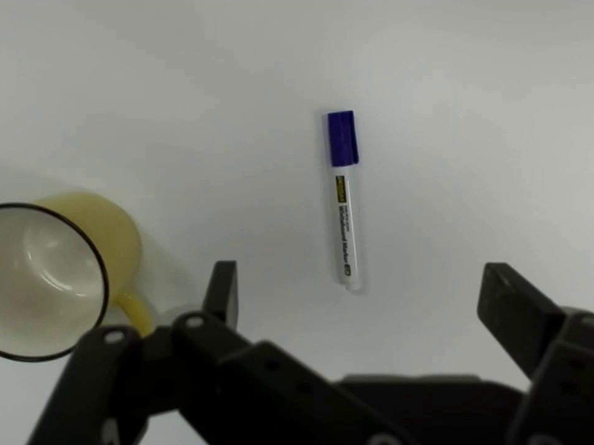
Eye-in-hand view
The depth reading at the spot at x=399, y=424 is 7.8 centimetres.
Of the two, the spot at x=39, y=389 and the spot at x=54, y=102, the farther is the spot at x=39, y=389.
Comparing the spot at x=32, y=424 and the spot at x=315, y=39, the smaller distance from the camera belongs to the spot at x=315, y=39.
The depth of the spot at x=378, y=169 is 33.2 centimetres.
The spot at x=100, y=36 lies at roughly 30.2 centimetres from the camera.
